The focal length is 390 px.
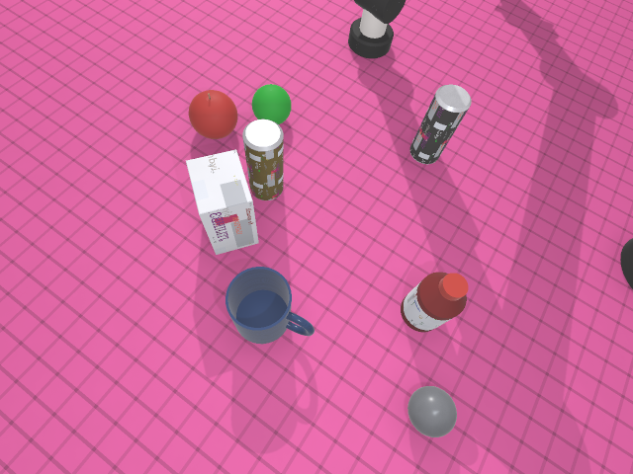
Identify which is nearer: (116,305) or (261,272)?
(261,272)

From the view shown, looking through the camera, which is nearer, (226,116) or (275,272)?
(275,272)

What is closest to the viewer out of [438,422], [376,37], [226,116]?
[438,422]

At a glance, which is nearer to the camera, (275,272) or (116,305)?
(275,272)

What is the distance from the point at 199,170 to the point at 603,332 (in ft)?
2.018

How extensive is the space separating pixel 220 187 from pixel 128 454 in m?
0.336

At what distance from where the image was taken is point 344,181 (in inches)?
25.22

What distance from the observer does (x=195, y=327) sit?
0.522m

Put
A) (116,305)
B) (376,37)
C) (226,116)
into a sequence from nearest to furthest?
1. (116,305)
2. (226,116)
3. (376,37)

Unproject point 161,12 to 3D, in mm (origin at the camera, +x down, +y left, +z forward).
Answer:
(-453, 312, 776)

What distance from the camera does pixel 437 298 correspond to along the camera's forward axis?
457 millimetres

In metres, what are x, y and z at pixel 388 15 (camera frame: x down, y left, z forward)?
(-0.396, -0.128, 0.688)

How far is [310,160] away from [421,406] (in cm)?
40.8

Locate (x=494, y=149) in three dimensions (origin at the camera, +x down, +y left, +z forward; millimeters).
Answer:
(-158, -320, 694)

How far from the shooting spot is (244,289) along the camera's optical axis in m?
0.516

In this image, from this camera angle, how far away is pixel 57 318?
0.513 m

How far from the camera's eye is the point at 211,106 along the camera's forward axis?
59.5cm

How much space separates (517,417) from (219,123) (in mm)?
597

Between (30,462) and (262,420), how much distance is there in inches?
10.52

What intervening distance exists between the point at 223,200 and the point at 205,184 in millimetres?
33

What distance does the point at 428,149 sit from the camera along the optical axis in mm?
629

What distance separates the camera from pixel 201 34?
0.759 m

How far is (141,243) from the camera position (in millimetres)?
567
